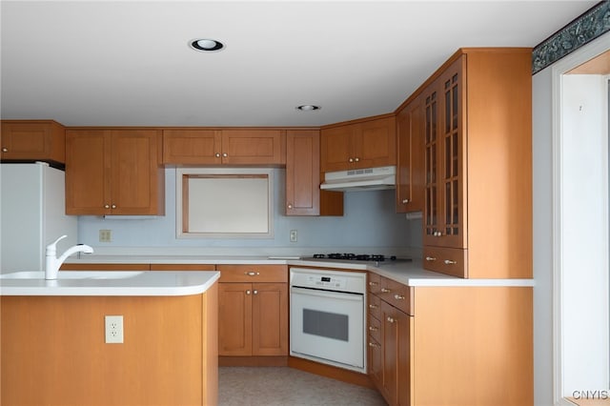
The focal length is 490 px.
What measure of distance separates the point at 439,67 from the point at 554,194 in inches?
37.3

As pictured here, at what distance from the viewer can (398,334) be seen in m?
2.79

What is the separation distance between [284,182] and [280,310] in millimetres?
1247

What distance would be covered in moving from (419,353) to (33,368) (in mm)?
1865

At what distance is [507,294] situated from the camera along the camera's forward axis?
8.23 ft

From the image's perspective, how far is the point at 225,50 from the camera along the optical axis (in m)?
2.49

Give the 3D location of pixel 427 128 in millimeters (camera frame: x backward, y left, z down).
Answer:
(-3066, -761, -465)

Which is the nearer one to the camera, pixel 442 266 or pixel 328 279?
pixel 442 266

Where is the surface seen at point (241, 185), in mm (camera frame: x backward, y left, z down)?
(-4777, 613, -171)

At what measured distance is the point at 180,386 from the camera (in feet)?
7.54

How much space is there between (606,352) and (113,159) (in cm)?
390

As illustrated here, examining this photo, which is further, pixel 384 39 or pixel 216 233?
pixel 216 233

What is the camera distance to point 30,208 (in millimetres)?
3924

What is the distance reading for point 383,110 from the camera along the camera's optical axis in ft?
12.4

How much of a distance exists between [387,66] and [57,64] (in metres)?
1.82

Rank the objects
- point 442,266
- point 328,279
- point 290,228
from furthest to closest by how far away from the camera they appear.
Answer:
point 290,228
point 328,279
point 442,266

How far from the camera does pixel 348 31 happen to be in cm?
227

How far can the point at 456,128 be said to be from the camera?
8.61ft

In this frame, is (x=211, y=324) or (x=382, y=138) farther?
(x=382, y=138)

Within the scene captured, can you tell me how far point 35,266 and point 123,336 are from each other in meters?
2.07

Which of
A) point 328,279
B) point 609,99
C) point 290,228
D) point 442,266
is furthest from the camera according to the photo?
point 290,228

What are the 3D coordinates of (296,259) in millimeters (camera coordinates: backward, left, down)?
(-4125, 68, 474)

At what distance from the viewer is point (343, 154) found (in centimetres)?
418
